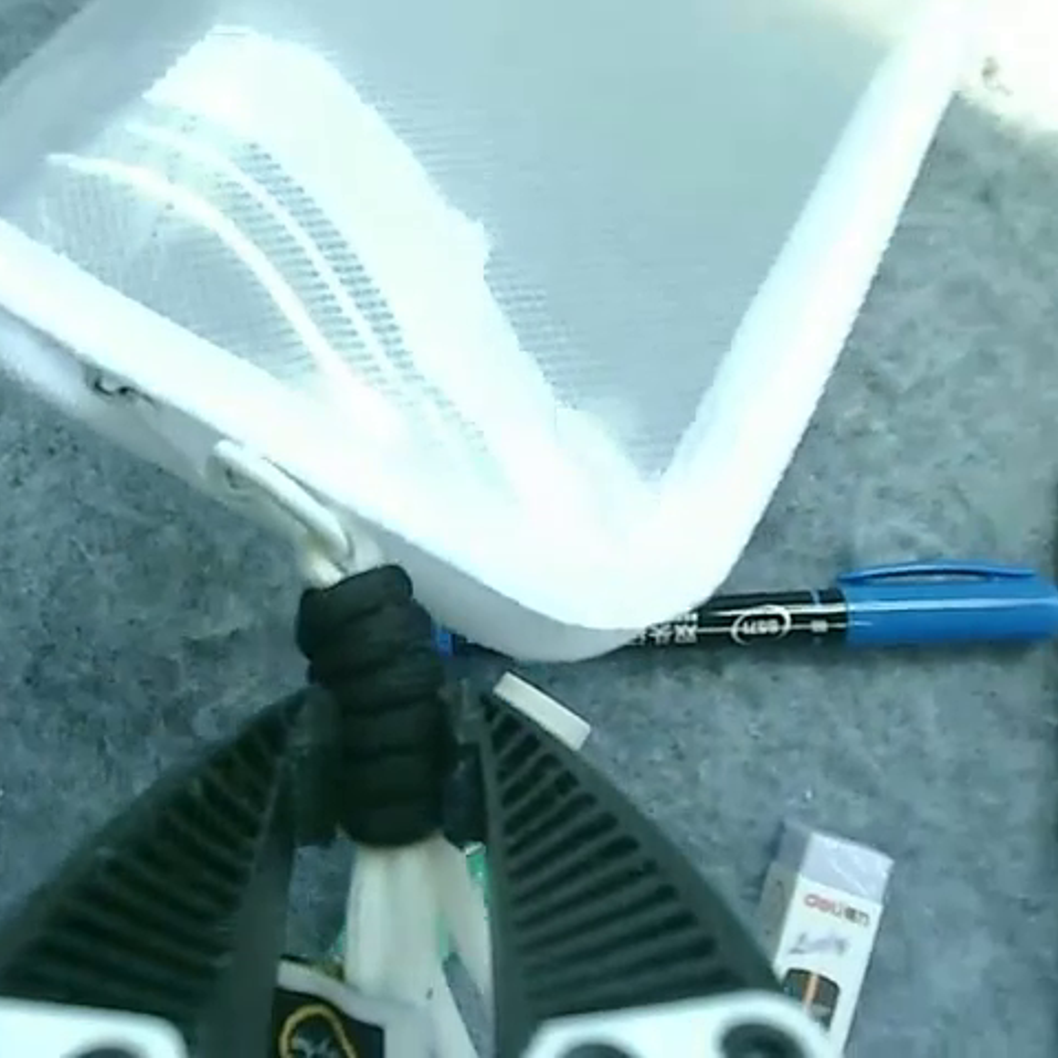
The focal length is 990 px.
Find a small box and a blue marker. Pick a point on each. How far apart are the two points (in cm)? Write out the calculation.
Small box: pixel (816, 922), depth ~ 17.6 cm
Blue marker: pixel (855, 610), depth ~ 19.0 cm
Offset in the image plane ~ 5.5 cm
Depth offset = 19.0 - 17.6 = 1.4 cm
Straight-line distance = sqrt(offset in the image plane**2 + depth offset**2) = sqrt(5.5**2 + 1.4**2) = 5.7 cm
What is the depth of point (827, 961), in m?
0.175
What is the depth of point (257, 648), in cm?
21.0
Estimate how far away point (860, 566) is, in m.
0.201
